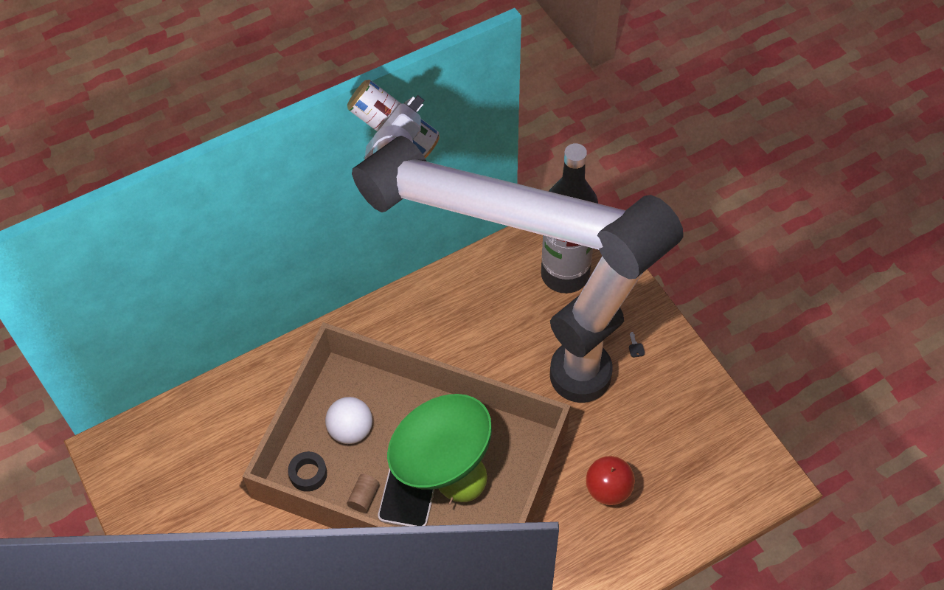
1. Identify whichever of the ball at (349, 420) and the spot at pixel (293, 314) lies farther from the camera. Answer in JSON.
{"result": "spot at pixel (293, 314)"}
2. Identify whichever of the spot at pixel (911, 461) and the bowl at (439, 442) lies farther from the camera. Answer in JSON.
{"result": "spot at pixel (911, 461)"}
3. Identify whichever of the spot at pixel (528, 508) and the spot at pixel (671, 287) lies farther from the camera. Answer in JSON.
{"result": "spot at pixel (671, 287)"}
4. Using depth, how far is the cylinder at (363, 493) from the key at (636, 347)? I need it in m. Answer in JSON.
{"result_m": 0.47}
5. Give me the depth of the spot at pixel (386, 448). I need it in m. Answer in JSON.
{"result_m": 1.83}
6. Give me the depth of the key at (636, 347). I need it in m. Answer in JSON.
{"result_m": 1.91}
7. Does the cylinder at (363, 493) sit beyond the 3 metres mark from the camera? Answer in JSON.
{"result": false}
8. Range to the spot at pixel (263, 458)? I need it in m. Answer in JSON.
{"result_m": 1.76}
